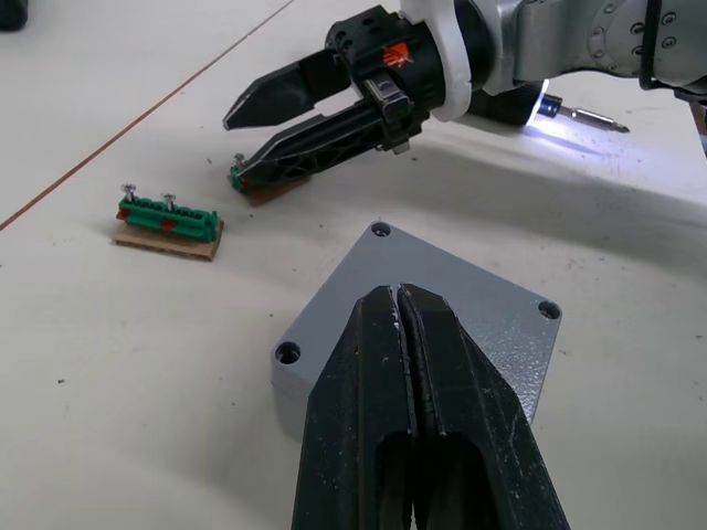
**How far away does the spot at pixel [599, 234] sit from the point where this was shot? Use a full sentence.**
The spot at pixel [599, 234] is at a depth of 0.267m.

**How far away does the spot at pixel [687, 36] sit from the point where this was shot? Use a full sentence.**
The spot at pixel [687, 36] is at a depth of 0.201m.

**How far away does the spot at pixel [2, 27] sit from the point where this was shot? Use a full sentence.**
The spot at pixel [2, 27] is at a depth of 0.344m.

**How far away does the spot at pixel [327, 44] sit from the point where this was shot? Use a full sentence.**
The spot at pixel [327, 44] is at a depth of 0.241m.

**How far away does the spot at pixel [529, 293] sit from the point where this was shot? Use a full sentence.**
The spot at pixel [529, 293] is at a depth of 0.156m.

